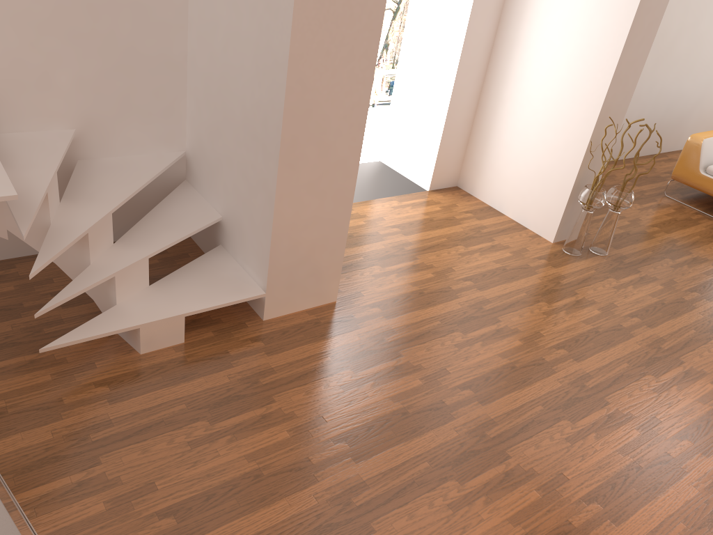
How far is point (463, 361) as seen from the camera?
3.43 meters

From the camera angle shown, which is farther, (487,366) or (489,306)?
(489,306)

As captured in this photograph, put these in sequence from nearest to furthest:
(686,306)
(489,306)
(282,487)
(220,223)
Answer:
(282,487)
(220,223)
(489,306)
(686,306)

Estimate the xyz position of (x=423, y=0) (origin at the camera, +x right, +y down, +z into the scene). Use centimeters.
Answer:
(55, -220, 508)

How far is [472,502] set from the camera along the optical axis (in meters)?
2.61

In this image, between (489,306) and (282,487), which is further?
(489,306)

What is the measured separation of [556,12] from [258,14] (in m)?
2.62

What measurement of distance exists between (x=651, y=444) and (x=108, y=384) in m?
2.66

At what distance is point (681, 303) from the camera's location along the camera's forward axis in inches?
173

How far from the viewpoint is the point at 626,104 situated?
4545 millimetres

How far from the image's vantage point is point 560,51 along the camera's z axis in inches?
179

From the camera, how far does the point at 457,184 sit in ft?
18.5

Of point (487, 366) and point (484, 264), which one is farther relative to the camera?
point (484, 264)

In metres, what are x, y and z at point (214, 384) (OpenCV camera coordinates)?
(-0.68, 0.56, 2.98)

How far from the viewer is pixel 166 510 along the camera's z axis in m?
2.35

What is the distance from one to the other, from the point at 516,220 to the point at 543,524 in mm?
3046

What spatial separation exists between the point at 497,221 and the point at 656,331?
1581 millimetres

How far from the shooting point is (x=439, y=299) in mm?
3940

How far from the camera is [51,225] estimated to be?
2894mm

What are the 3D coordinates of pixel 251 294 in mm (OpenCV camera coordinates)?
(-571, 145, 3344)

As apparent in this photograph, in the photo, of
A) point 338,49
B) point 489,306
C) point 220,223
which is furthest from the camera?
point 489,306

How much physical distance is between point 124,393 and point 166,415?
0.24 meters

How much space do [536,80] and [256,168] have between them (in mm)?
2646
